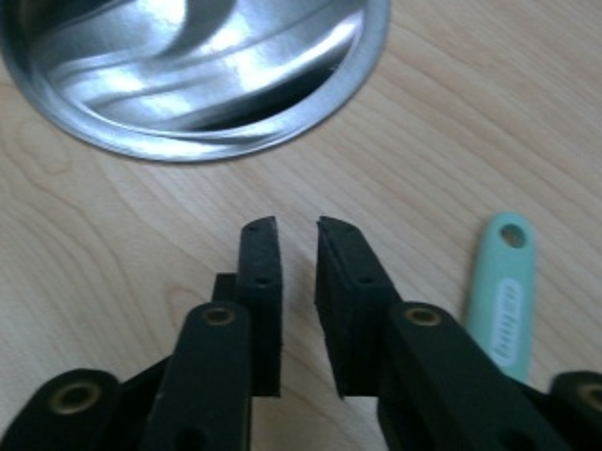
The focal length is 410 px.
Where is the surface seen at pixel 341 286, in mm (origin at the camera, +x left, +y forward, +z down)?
(-7, 77, 11)

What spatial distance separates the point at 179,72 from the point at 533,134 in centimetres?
12.4

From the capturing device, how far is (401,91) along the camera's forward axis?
0.148 metres

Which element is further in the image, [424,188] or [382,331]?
[424,188]

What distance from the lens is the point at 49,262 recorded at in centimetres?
11.7

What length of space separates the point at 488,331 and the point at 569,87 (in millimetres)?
99

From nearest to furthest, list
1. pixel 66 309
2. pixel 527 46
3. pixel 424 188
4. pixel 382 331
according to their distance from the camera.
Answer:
pixel 382 331 < pixel 66 309 < pixel 424 188 < pixel 527 46

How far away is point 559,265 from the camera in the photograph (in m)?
0.134

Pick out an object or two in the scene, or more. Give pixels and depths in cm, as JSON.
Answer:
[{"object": "mint-green handle", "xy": [506, 294], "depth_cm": 12.0}]

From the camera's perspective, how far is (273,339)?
0.074 meters

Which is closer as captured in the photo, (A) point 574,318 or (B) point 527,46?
(A) point 574,318

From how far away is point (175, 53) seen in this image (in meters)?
0.139

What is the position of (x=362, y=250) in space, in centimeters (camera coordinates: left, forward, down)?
(-1.2, 8.5, 0.5)

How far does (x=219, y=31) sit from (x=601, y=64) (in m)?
0.140

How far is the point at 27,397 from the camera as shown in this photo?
0.346 ft

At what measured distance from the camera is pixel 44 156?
12.6cm

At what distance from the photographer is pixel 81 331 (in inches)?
4.41

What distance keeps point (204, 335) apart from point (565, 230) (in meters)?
0.126
